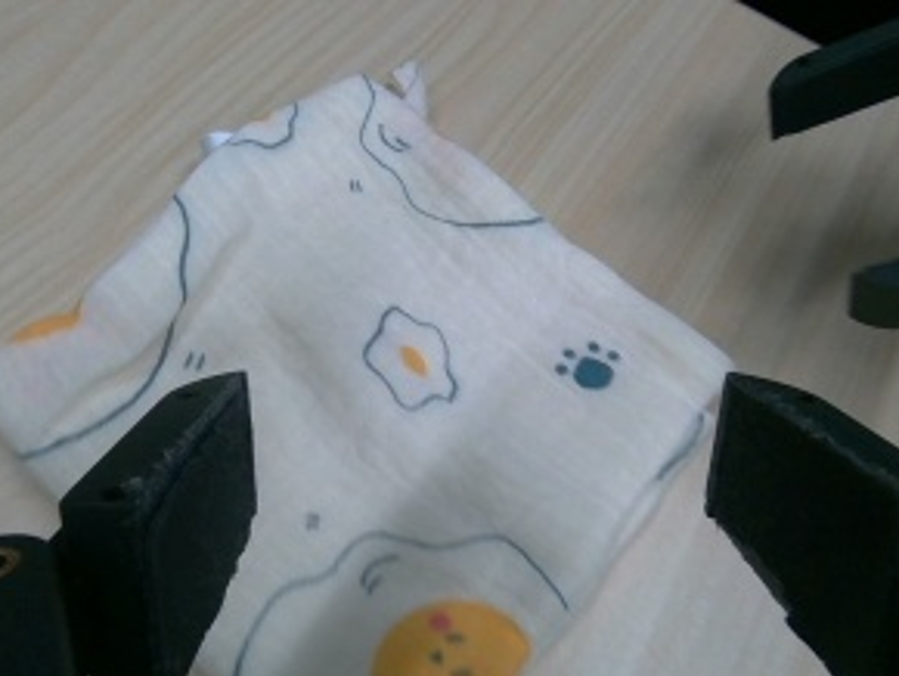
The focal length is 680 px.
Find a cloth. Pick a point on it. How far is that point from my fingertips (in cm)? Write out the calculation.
Where the fingertips would meet: pixel (482, 417), depth ≈ 11.4 cm
Cloth: pixel (482, 386), depth ≈ 18.2 cm
Ahead = object depth − fingertip depth = 18.2 − 11.4 = 6.8 cm
Right of the fingertips ≈ 0.6 cm
Down from the fingertips ≈ -0.4 cm
Distance = √(ahead² + right² + down²) = √(6.8² + 0.6² + (-0.4)²) = 6.8 cm
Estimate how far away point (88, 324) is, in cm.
16.7
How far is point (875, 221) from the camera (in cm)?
25.4
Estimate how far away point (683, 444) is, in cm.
18.3
